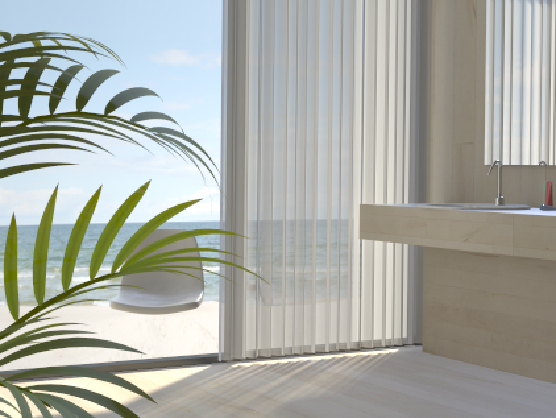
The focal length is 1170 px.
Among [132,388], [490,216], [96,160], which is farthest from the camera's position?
[96,160]

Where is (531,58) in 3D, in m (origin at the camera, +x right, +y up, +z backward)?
(1.20, 0.71, -5.43)

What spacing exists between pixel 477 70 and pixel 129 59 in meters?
10.4

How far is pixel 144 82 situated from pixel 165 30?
75cm

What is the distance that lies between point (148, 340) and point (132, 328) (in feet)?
0.88

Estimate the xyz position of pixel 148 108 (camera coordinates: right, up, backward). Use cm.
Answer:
(-173, 134, -1580)

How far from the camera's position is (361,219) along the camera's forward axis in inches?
229

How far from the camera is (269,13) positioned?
18.6 feet

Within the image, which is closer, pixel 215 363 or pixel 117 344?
pixel 117 344

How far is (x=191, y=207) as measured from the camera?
1597 centimetres

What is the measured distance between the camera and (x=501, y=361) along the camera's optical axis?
5.49m

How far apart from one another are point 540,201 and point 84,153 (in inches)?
429

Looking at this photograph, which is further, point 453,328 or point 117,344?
point 453,328

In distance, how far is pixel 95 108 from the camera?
15637 millimetres

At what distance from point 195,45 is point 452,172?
10274 millimetres

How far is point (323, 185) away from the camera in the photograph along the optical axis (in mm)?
5842

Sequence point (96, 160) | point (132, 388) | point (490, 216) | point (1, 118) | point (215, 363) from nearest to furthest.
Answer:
point (132, 388) → point (1, 118) → point (490, 216) → point (215, 363) → point (96, 160)

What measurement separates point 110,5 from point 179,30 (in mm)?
968

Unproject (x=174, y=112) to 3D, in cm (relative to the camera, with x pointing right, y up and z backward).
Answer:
(-138, 130, -1589)

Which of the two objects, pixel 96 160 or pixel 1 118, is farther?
pixel 96 160

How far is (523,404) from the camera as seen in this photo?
4.71 meters

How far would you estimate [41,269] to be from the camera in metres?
1.42

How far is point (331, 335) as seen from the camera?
590cm
